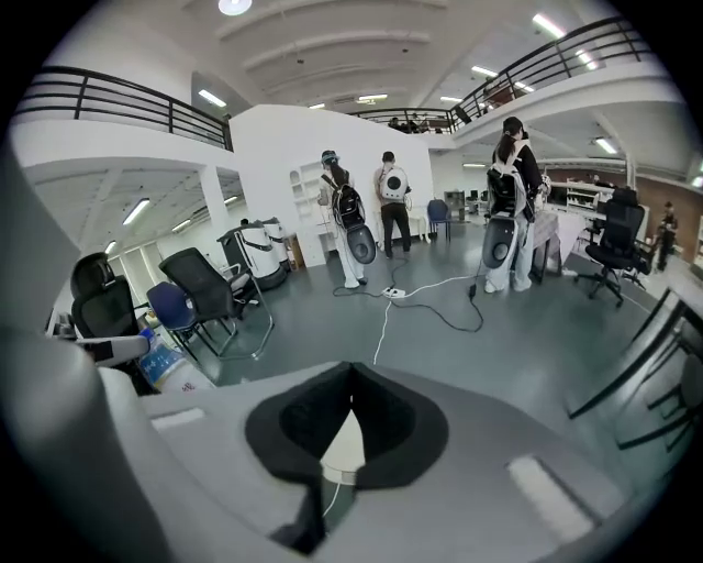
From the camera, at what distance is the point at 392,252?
116.46 inches

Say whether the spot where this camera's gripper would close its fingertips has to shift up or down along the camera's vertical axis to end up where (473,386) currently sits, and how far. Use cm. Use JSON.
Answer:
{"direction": "down", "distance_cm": 51.8}

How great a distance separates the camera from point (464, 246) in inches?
102.72

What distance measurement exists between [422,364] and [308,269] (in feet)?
8.367

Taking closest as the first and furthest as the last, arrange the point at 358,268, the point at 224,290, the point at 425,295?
the point at 224,290 → the point at 425,295 → the point at 358,268

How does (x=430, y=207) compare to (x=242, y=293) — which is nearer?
(x=242, y=293)

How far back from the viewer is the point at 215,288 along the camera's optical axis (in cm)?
105.5

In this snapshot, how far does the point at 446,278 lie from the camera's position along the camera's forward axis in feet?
5.811

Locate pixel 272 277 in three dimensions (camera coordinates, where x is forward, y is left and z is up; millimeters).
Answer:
(2488, 1264, 54)

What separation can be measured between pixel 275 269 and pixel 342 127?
3.015m

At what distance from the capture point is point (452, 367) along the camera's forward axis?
83.9 centimetres

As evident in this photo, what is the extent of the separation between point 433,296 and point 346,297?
3.008ft

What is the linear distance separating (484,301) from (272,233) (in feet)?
10.884

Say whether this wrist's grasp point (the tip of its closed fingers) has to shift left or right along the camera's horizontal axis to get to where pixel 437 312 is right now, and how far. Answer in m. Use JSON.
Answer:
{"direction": "right", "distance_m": 0.723}

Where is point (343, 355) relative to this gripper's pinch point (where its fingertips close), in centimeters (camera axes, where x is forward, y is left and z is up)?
(101.6, 6.1, -47.7)

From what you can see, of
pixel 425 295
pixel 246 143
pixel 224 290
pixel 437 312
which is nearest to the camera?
pixel 224 290

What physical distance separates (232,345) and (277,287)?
4.221 feet

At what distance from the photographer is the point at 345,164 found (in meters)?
2.844

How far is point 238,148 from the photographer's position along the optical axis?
257.4cm

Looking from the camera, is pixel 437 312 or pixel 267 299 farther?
pixel 267 299

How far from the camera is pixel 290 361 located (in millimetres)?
1147

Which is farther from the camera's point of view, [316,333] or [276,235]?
[276,235]

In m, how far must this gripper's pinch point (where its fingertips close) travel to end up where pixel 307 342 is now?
1.342

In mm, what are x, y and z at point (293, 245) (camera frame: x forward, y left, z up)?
(3008, 1113, 666)

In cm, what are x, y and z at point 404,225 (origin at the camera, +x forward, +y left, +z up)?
(273.6, -90.0, 95.4)

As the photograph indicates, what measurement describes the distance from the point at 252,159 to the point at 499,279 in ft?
14.848

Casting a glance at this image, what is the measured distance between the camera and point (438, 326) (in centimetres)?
116.9
